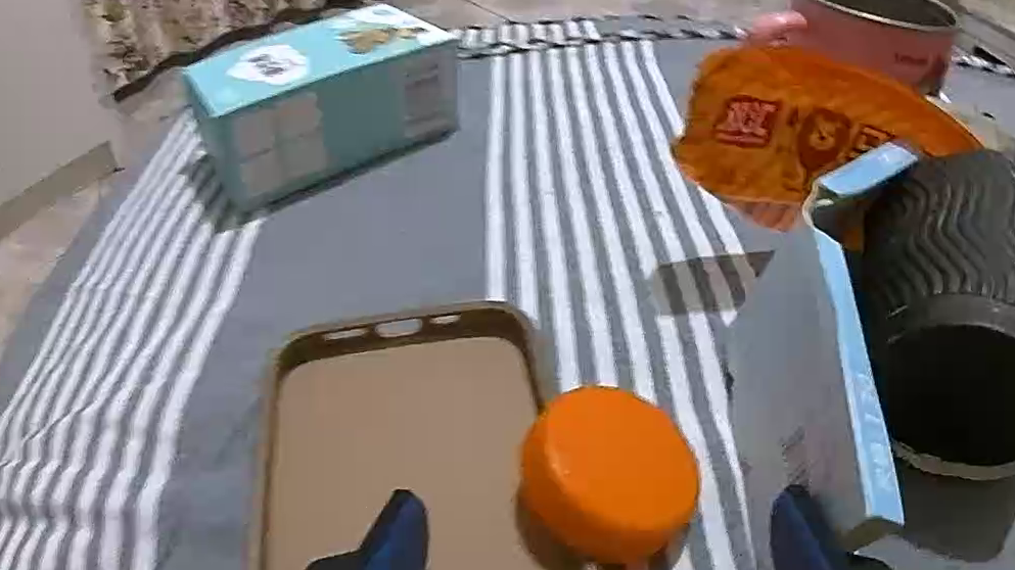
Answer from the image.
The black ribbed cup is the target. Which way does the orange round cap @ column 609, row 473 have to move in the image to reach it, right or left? right
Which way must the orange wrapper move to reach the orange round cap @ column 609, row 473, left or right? left
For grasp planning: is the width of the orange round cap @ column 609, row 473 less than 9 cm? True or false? true
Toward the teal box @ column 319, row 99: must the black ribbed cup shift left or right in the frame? left
